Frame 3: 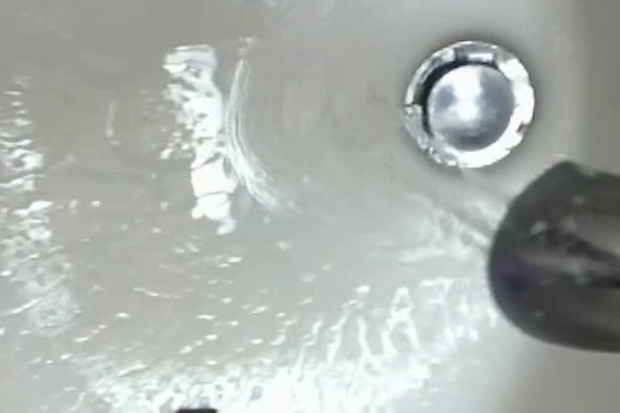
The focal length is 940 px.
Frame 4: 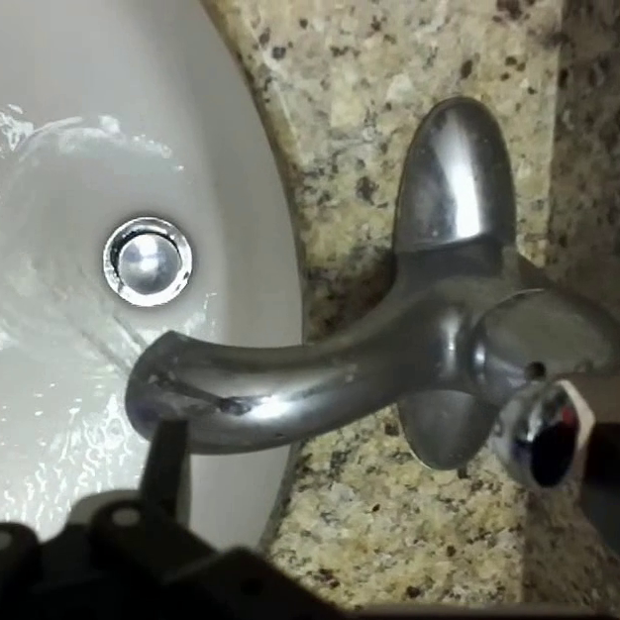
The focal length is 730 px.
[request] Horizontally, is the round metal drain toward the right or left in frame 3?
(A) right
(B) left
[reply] (A) right
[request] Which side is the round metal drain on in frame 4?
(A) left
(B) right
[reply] (A) left
